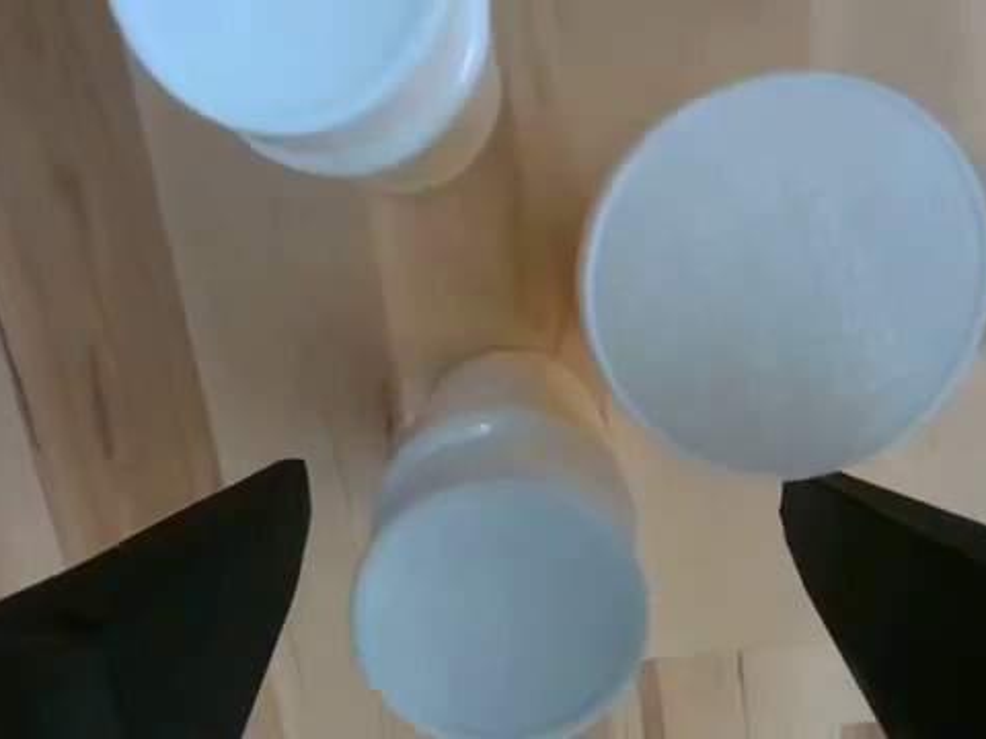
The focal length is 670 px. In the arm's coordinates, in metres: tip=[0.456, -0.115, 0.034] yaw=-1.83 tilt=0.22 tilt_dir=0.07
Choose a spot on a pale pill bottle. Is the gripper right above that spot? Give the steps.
Pale pill bottle: at (350, 83)
Going straight down, the gripper lands at: (556, 483)
Offset right in the picture ~ -0.021 m
Offset up in the picture ~ 0.053 m
Picture right, in the arm's axes = (cos(yaw), sin(yaw)) = (cos(-1.83), sin(-1.83)) = (-0.256, -0.967)
Picture up, in the arm's axes = (-sin(yaw), cos(yaw)) = (0.967, -0.256)
Move = offset right * picture right + offset up * picture up = -0.021 * (-0.256, -0.967) + 0.053 * (0.967, -0.256) = (0.057, 0.007) m
New position = tip + move = (0.456, -0.115) + (0.057, 0.007) = (0.513, -0.108) m
Distance to move = sqrt(0.057**2 + 0.007**2) = 0.057 m
Lined up (within 0.02 m)? 0.057 >= 0.02, so no
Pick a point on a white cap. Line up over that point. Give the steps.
White cap: at (789, 257)
Going straight down, the gripper lands at: (556, 483)
Offset right in the picture ~ 0.023 m
Offset up in the picture ~ 0.036 m
Picture right, in the arm's axes = (cos(yaw), sin(yaw)) = (cos(-1.83), sin(-1.83)) = (-0.256, -0.967)
Picture up, in the arm's axes = (-sin(yaw), cos(yaw)) = (0.967, -0.256)
Move = offset right * picture right + offset up * picture up = 0.023 * (-0.256, -0.967) + 0.036 * (0.967, -0.256) = (0.029, -0.031) m
New position = tip + move = (0.456, -0.115) + (0.029, -0.031) = (0.485, -0.146) m
Distance to move = sqrt(0.029**2 + (-0.031)**2) = 0.042 m
Already lined up (within 0.02 m)? 0.042 >= 0.02, so no
